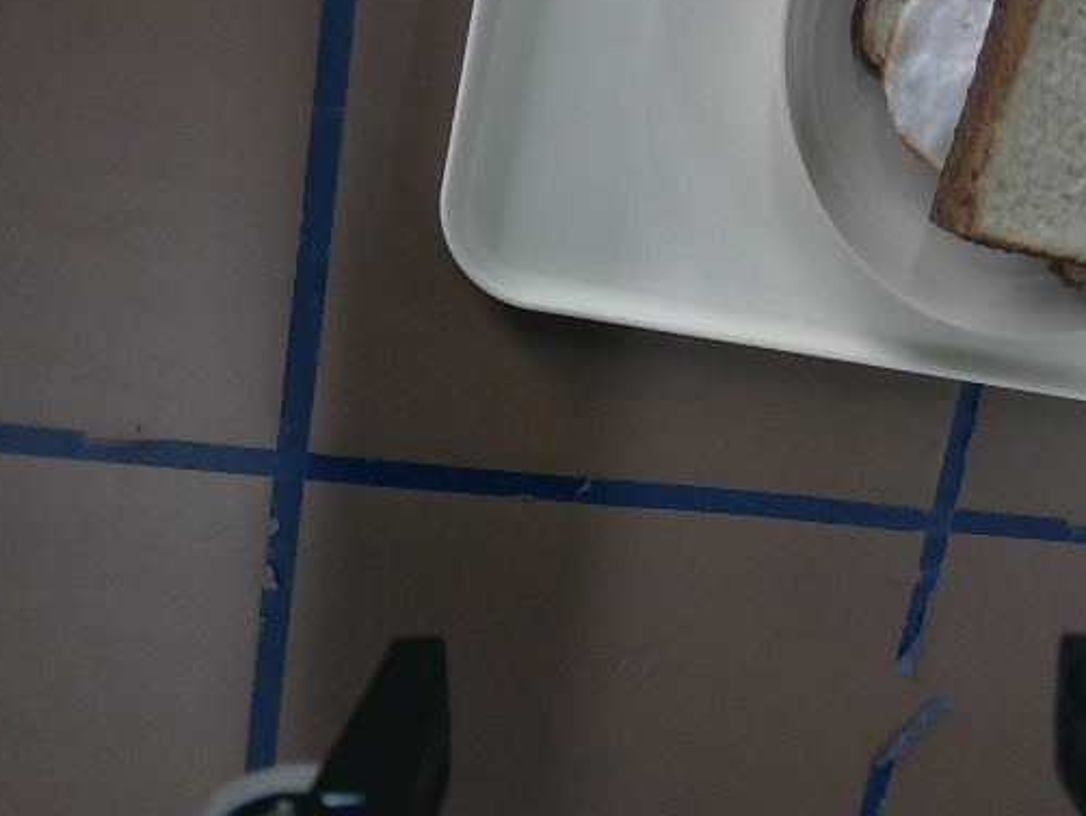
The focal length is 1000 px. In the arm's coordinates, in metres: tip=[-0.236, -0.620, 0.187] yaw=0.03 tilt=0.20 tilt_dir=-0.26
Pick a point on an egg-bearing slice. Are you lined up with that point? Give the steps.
Egg-bearing slice: at (942, 27)
Spot straight below the gripper: (597, 373)
Offset right in the image ≈ 0.111 m
Offset up in the image ≈ 0.114 m
Image right, in the arm's axes = (cos(yaw), sin(yaw)) = (cos(0.03), sin(0.03)) = (1.000, 0.030)
Image up, in the arm's axes = (-sin(yaw), cos(yaw)) = (-0.030, 1.000)
Move = offset right · image right + offset up · image up = 0.111 · (1.000, 0.030) + 0.114 · (-0.030, 1.000) = (0.108, 0.117) m
Goal = tip + move = (-0.236, -0.620) + (0.108, 0.117) = (-0.128, -0.503) m
Length of the move = √(0.108² + 0.117²) = 0.159 m
Lined up (within 0.02 m)? 0.159 ≥ 0.02, so no
